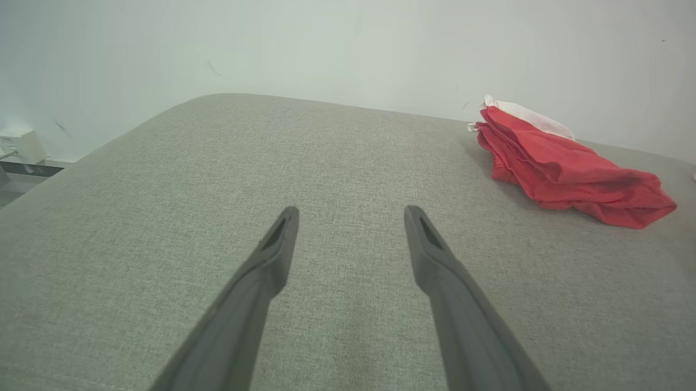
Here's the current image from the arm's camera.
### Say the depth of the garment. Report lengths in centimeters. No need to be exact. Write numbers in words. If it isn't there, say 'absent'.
twenty-three centimetres

